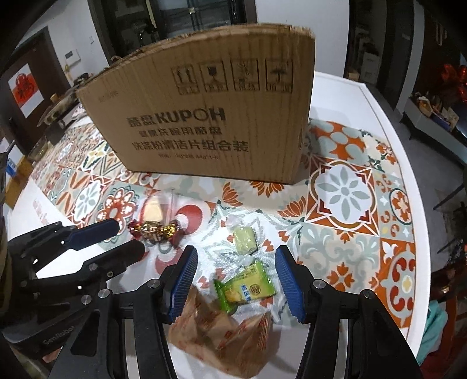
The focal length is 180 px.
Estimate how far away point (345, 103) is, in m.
0.28
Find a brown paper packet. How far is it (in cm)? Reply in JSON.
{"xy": [227, 340], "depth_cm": 8.9}
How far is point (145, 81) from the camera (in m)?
0.10
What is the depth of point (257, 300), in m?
0.13
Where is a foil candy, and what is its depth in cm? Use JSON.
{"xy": [154, 229], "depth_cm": 16.6}
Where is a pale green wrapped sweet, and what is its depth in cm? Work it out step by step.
Pixel: (245, 238)
Edges: (242, 226), (248, 254)
Span in the image = √((248 - 242)² + (254 - 226)²) = 29 px
True span ≈ 2.7 cm
Depth = focal length · true span / span in the image = 180 · 2.7 / 29 = 16.8 cm
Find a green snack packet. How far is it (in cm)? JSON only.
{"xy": [245, 287], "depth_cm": 13.0}
